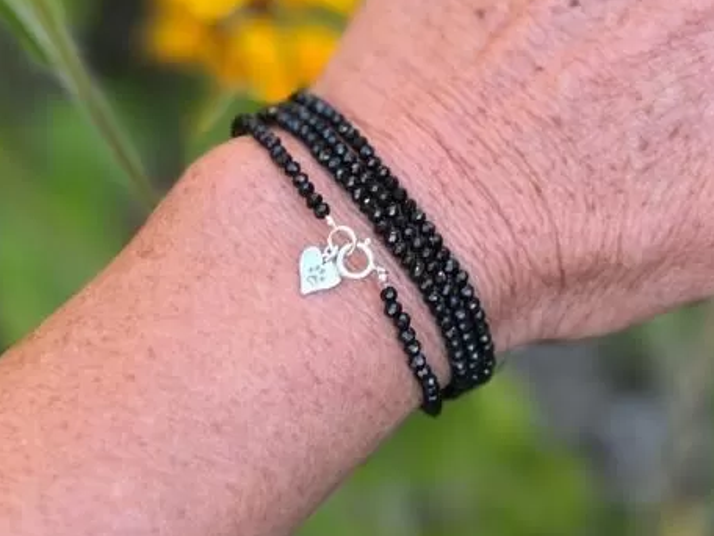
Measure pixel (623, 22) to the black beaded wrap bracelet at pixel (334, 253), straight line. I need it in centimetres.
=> 7.7 centimetres
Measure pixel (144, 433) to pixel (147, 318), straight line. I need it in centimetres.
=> 2.6 centimetres
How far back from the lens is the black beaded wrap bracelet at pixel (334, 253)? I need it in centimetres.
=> 55.9 centimetres
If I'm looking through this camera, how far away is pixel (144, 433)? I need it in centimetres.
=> 52.9 centimetres
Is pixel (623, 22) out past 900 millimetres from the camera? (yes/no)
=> no
